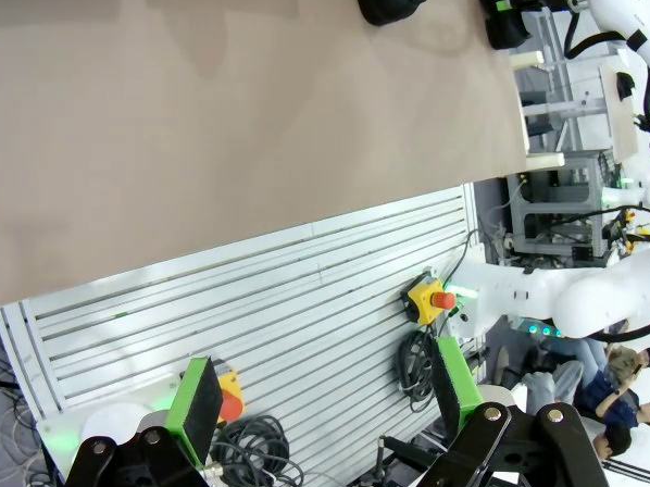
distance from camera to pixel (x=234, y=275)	61.0 cm
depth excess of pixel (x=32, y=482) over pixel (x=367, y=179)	32.7 cm
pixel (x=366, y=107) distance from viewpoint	57.2 cm
